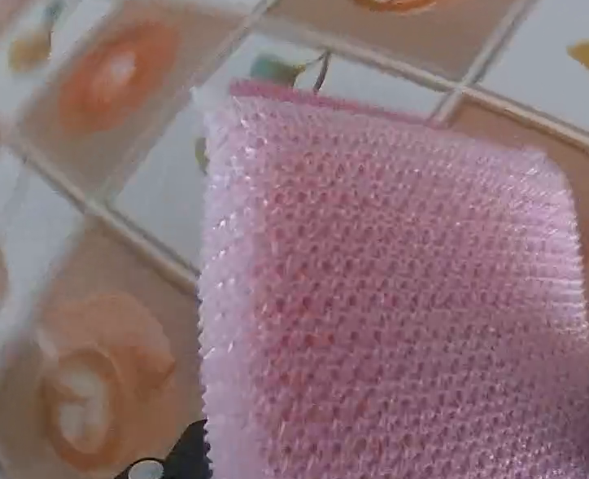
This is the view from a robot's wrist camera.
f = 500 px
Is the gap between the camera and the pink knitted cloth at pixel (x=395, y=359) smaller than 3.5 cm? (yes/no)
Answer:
No.
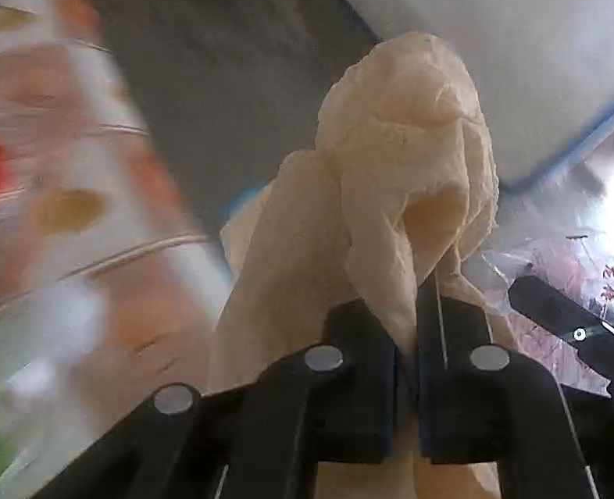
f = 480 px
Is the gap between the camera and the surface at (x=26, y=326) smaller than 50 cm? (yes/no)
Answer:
Yes.
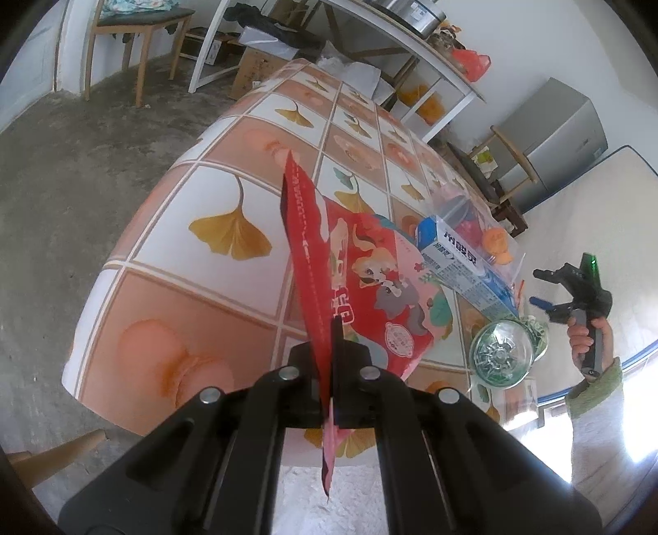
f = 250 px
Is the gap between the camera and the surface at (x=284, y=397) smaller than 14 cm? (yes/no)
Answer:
Yes.
